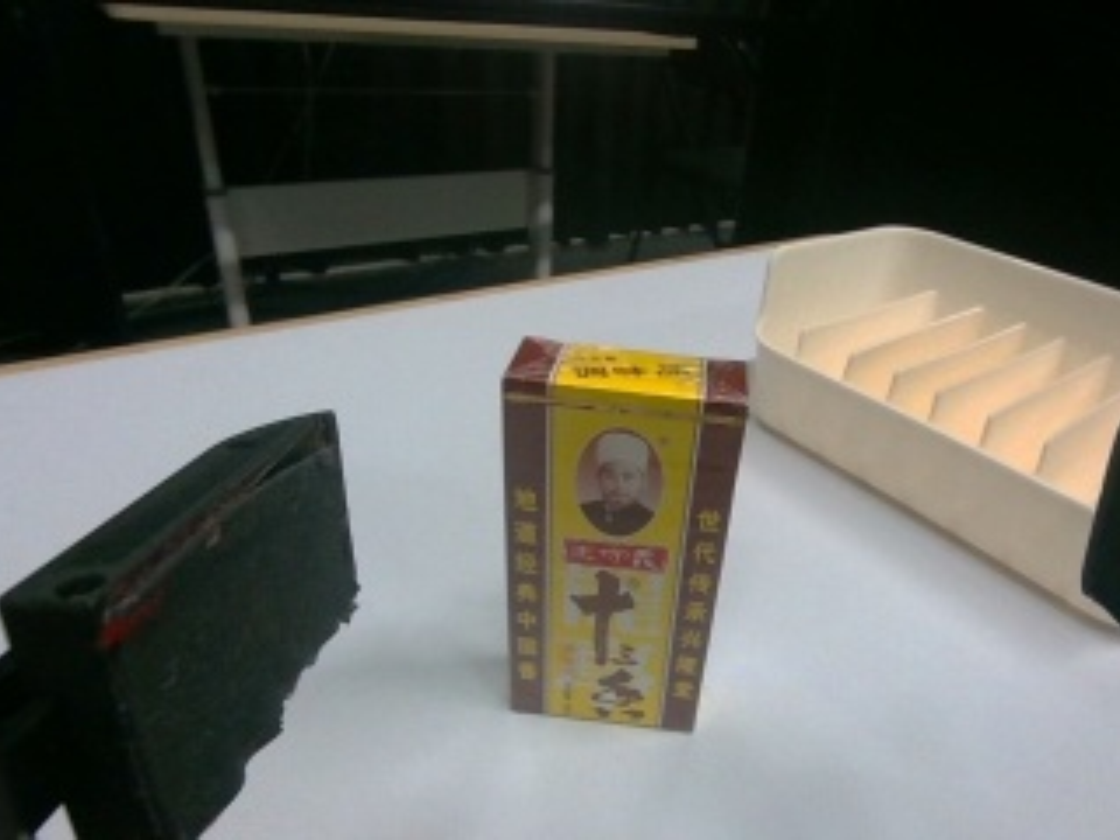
The box at (624, 418) is approximately 5.9 centimetres in width.
Measured from the camera, the closer of the box at (624, 418) and the tray at (953, 369) is the box.
